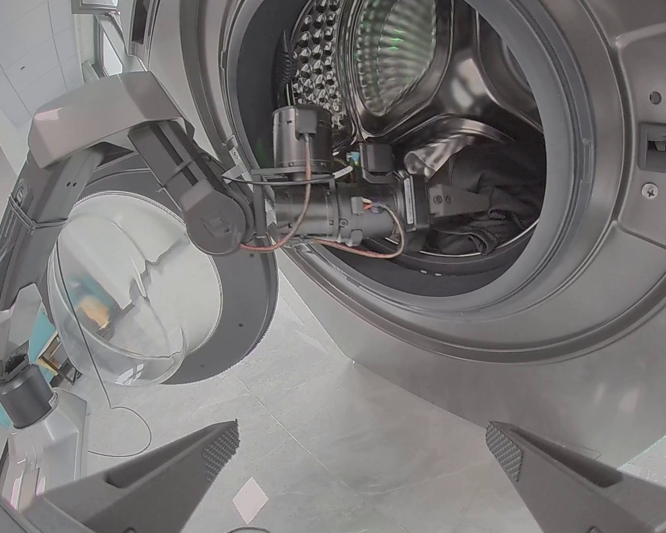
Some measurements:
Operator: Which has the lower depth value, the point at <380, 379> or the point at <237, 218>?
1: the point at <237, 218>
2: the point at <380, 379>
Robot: 1: the point at <237, 218>
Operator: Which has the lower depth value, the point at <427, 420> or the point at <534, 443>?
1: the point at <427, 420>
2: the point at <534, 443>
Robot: 2: the point at <534, 443>
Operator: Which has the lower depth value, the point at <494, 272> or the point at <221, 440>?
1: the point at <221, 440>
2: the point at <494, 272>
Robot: 1: the point at <221, 440>
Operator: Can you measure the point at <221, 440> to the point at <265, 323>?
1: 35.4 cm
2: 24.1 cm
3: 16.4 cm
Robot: 1: 35.4 cm
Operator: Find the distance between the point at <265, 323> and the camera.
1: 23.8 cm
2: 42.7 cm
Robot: 2: 42.7 cm
